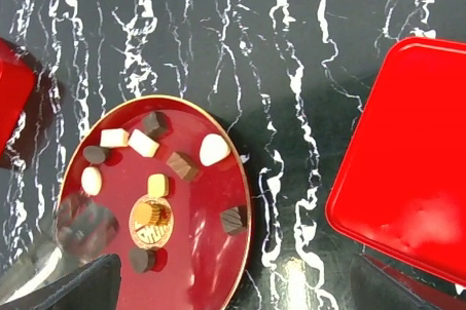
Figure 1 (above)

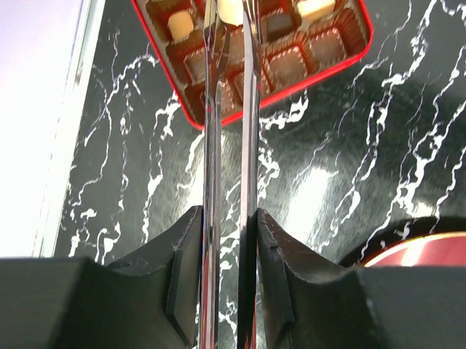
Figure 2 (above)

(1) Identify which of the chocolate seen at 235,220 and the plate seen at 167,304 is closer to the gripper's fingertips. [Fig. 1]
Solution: chocolate
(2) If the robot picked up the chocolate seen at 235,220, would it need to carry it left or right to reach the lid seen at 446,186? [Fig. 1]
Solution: right
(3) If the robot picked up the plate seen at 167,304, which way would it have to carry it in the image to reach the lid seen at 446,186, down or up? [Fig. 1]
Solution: up
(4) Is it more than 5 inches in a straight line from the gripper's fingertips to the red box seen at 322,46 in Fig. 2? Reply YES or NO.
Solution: YES
